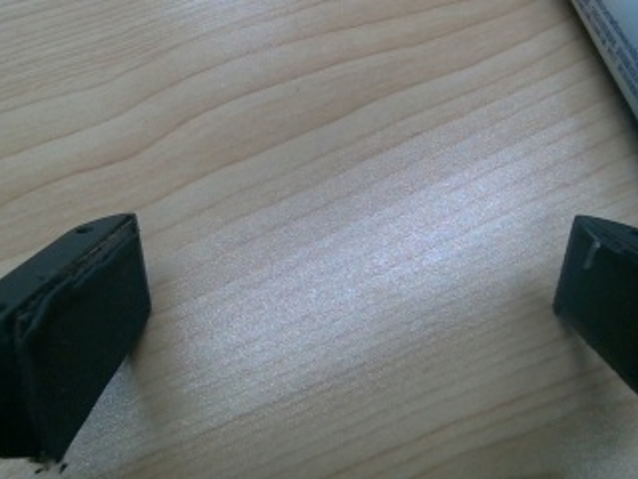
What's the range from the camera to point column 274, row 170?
about 113 millimetres
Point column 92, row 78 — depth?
about 124 millimetres
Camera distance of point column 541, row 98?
about 123 millimetres
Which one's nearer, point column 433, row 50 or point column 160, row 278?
point column 160, row 278
